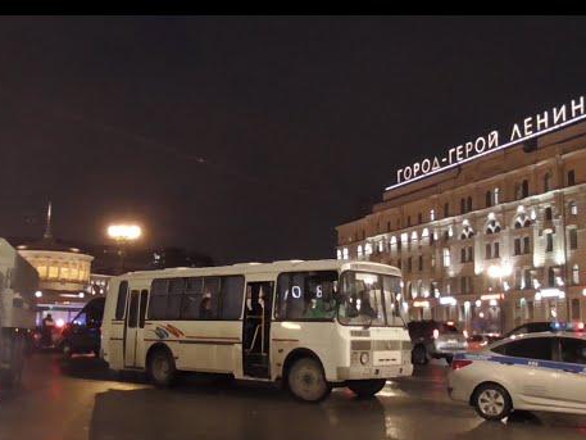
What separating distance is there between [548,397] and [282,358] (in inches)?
201

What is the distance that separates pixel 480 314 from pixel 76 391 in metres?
64.4

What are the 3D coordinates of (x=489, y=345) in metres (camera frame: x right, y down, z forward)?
(3.47, 2.22, 12.53)

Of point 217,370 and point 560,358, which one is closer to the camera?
point 560,358

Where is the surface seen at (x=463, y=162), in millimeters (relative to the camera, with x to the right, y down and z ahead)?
(18990, -6406, 79664)

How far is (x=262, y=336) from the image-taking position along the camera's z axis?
1461cm

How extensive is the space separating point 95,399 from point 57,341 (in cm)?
1966

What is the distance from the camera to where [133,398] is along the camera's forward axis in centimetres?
1443

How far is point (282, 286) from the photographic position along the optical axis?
1458 centimetres

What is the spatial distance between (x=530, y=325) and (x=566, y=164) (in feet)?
146

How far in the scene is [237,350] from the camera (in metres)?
14.9

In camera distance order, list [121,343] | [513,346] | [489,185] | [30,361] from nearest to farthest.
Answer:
[513,346] < [121,343] < [30,361] < [489,185]

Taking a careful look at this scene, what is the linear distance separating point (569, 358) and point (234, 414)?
223 inches

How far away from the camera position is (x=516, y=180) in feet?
237

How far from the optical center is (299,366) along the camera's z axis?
13857 mm

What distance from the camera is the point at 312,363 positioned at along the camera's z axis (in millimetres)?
13667

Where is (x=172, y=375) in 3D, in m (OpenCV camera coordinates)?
(-2.79, 3.60, 16.36)

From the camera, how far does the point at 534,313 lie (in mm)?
67612

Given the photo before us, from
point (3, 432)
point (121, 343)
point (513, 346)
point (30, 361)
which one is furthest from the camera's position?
point (30, 361)

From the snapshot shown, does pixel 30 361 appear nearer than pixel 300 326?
No

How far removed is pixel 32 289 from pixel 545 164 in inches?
2251

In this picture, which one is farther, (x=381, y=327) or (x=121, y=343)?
(x=121, y=343)

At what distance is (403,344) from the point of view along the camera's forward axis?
14.4m
